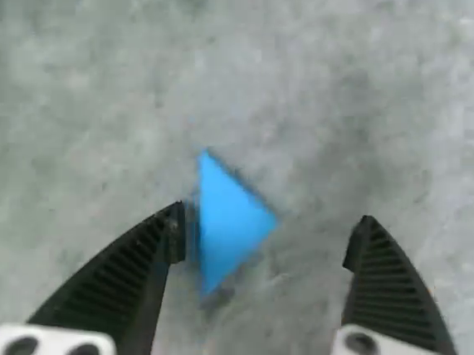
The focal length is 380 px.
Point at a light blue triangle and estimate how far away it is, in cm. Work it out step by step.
Location: (225, 218)
Endpoints: (198, 222), (276, 222)
Span in the image = 276 - 198 = 78 px
Actual span ≈ 2.6 cm
Distance = focal length · actual span / span in the image = 380 · 2.6 / 78 = 12.7 cm
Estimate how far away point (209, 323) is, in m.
0.140
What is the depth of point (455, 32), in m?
0.134
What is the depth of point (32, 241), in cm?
12.1
